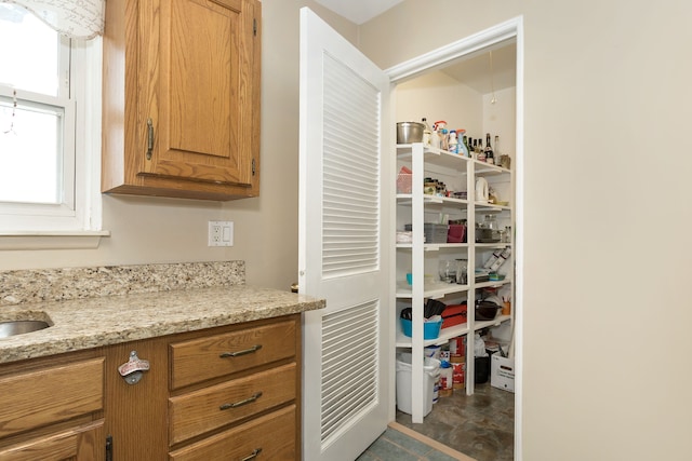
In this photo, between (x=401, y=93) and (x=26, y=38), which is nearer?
(x=26, y=38)

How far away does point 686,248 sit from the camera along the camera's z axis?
1.26m

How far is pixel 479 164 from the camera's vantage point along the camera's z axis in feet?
10.0

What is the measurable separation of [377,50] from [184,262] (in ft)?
5.76

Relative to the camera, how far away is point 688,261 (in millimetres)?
1255

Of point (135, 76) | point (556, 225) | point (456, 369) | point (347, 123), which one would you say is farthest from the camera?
point (456, 369)

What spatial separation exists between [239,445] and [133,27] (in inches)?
56.8

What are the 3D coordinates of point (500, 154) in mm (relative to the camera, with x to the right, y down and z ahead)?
(1539, -756, 3617)

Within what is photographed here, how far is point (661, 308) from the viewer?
1.30m

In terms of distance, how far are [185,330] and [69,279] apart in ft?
2.17

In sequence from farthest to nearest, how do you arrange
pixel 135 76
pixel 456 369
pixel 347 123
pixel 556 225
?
pixel 456 369 → pixel 347 123 → pixel 556 225 → pixel 135 76

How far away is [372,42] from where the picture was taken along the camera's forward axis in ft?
7.82

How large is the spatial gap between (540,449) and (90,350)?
5.71ft

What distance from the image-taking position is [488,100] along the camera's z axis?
3703 millimetres

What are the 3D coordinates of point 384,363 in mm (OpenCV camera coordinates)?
(232, 803, 2186)

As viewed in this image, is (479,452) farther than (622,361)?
Yes

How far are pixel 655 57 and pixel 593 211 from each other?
58 cm

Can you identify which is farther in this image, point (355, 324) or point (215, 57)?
point (355, 324)

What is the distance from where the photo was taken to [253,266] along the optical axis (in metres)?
1.89

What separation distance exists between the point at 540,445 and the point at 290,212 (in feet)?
5.34

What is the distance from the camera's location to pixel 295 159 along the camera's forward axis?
6.82ft

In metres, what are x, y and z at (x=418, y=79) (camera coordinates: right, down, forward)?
(0.60, -1.25, 2.99)

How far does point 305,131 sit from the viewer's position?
158cm
